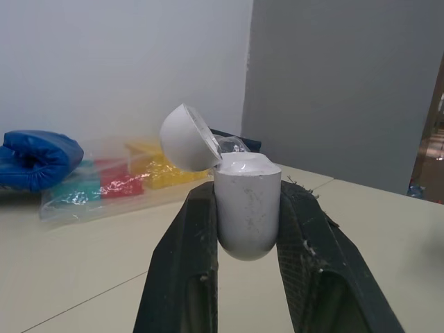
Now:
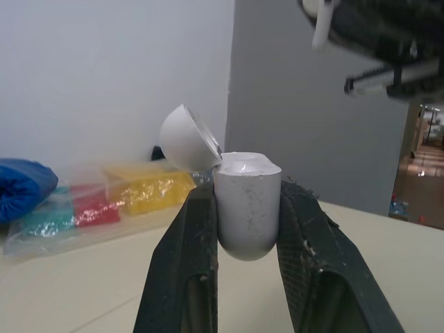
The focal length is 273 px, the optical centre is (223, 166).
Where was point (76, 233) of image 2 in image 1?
[104, 202]
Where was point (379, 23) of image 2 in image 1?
moved
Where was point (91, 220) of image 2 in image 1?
[118, 191]
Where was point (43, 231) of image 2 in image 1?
[74, 199]
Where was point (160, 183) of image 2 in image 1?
hidden
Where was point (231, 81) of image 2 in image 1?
[250, 57]
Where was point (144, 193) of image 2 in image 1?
[168, 166]
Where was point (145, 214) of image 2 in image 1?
[168, 187]
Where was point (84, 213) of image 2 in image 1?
[112, 183]
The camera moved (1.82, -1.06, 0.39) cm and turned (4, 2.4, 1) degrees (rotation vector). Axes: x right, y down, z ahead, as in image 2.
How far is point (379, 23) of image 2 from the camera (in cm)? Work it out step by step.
Same point in image 1: it moved, so can't triangulate
Depth by eye ≈ 11.5 cm
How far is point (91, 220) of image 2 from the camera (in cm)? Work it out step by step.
Same point in image 1: (118, 191)
Lens distortion: small
Corrected for the turn = (118, 191) rotated by (-4, -2.4, -1) degrees = (104, 213)
Parallax in x = 104 - 91 = 13 px
Pixels from centre = 104 - 223 = -119 px
Depth = (focal length · move right - pixels from centre · move ahead) / parallax = (273 · 1.82 - (-119) · 0.39) / 13 = (496.86 - (-46.41)) / 13 = 543.27 / 13 = 41.8 cm
